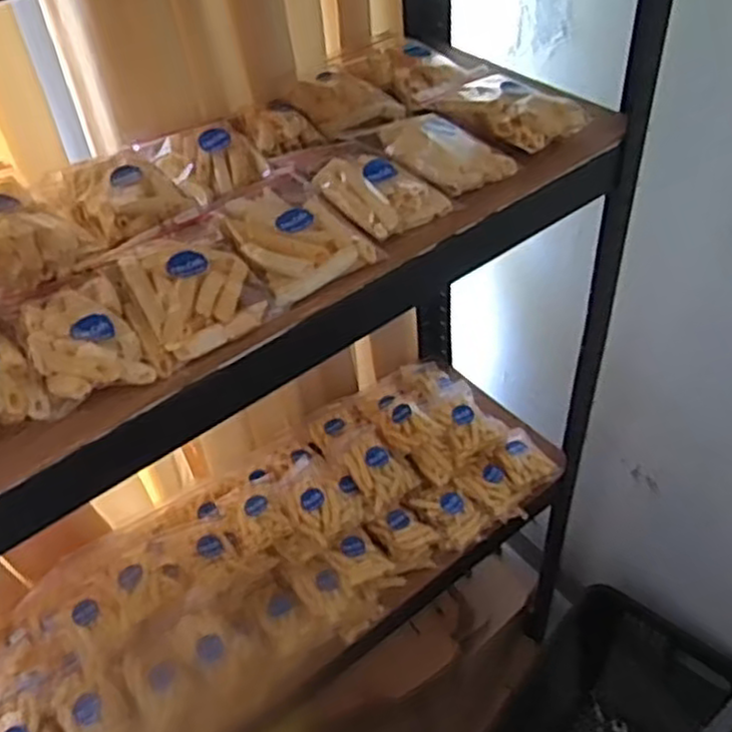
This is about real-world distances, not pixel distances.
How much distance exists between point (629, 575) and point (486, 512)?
1.446ft

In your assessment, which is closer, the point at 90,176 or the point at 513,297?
the point at 90,176

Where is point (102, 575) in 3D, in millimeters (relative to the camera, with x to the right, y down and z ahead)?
(-299, 238, 840)

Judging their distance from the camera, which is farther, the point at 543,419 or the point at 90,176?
the point at 543,419

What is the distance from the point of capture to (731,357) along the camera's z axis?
926mm

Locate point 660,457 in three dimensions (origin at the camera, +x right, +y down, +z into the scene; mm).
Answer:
(444, 139, 1116)

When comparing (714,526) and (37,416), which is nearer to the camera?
(37,416)

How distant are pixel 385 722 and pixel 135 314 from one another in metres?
0.97

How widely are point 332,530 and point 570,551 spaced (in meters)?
0.69

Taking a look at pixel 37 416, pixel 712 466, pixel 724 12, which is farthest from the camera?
pixel 712 466

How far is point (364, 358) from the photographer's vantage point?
1173mm

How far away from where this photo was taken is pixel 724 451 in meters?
1.01

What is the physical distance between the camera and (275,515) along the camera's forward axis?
2.864 feet

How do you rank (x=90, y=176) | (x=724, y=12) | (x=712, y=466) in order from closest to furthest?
(x=90, y=176) < (x=724, y=12) < (x=712, y=466)

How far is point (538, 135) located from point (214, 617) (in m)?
0.59

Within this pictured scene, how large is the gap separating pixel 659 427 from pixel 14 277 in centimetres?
90.3

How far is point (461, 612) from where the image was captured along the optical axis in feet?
4.29

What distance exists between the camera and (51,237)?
0.56 metres

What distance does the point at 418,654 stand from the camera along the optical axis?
4.167 ft

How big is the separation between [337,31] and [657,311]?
55.4 cm

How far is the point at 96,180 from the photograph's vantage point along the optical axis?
63.1 cm

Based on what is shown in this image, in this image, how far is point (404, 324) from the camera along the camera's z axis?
1145mm

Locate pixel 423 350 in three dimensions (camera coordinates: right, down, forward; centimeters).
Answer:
(9.1, -2.5, 116.8)
